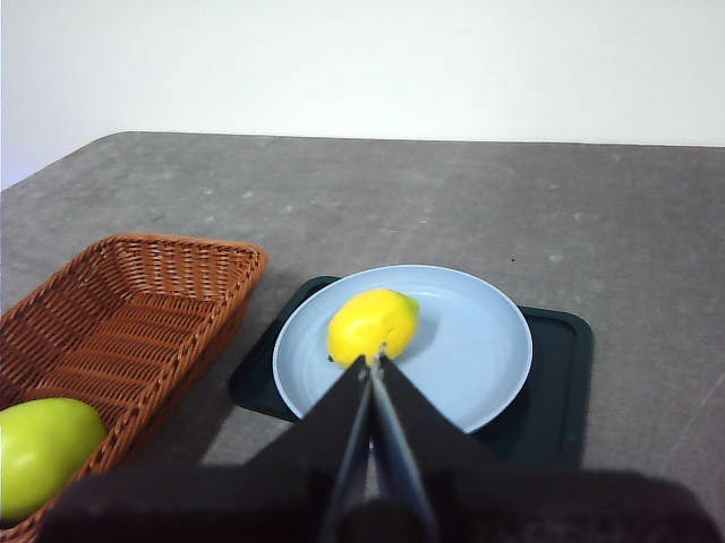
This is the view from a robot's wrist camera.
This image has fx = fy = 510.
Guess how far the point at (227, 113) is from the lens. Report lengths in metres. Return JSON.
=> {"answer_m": 0.870}
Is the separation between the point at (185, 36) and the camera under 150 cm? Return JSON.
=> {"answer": true}
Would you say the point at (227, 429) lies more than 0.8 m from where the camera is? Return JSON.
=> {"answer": false}
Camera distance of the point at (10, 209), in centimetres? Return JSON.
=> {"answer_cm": 76.1}
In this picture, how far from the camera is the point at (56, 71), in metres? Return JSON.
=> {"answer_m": 0.946}
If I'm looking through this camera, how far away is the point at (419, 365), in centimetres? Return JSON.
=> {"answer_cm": 40.2}
